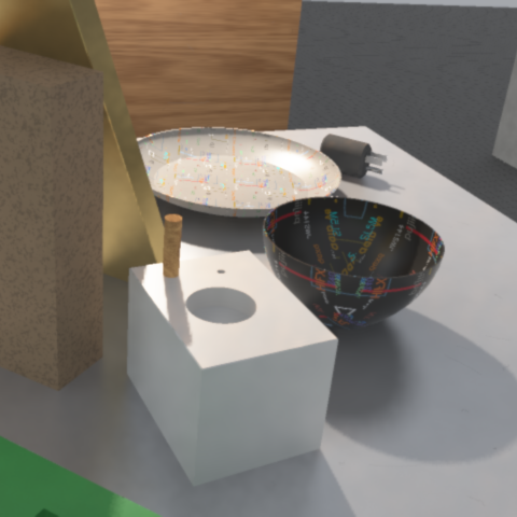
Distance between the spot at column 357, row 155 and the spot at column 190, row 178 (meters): 0.157 m
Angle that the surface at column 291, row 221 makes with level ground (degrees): 73 degrees
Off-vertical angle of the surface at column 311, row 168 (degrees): 59 degrees
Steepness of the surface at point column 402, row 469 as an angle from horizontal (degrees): 0 degrees
